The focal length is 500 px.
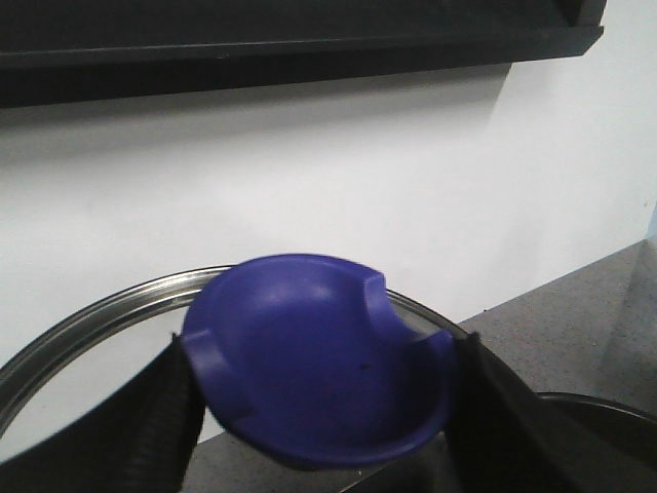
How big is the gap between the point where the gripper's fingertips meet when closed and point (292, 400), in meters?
0.01

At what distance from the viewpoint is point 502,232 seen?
561mm

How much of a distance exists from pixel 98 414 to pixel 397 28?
271 mm

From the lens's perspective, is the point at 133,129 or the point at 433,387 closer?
the point at 433,387

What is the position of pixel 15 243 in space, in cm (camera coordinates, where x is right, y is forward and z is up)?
(-17.4, 28.4, -1.0)

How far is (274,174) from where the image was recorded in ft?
1.19

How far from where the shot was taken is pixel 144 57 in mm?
217

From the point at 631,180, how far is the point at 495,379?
0.70m

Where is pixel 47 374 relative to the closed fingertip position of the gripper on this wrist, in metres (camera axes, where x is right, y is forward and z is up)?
(-0.085, 0.040, -0.012)

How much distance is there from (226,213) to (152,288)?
17.0 cm

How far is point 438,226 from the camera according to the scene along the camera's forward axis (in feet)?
1.62

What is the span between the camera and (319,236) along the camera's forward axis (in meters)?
0.41

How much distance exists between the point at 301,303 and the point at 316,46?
17.4cm

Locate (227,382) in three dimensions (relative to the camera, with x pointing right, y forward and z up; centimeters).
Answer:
(-2.0, 9.8, -3.0)

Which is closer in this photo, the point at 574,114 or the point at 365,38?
the point at 365,38

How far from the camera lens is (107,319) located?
172 mm

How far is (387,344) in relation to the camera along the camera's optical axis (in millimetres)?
121

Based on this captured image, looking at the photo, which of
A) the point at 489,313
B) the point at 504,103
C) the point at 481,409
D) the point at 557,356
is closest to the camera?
the point at 481,409

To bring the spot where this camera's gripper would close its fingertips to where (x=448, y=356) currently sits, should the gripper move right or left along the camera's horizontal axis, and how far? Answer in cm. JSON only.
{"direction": "right", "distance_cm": 2.6}

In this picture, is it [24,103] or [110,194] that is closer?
[24,103]

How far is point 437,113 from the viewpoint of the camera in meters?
0.43

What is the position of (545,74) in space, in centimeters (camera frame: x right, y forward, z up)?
(20.8, 48.9, 14.5)

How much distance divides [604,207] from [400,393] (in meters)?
0.66

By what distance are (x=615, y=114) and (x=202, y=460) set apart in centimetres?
56.1

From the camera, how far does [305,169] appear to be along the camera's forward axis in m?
0.38

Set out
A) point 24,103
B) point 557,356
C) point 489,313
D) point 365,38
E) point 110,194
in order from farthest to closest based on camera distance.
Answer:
point 489,313 > point 557,356 > point 110,194 > point 365,38 > point 24,103

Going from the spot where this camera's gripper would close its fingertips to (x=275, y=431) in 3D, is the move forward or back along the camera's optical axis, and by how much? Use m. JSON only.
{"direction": "back", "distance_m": 0.022}
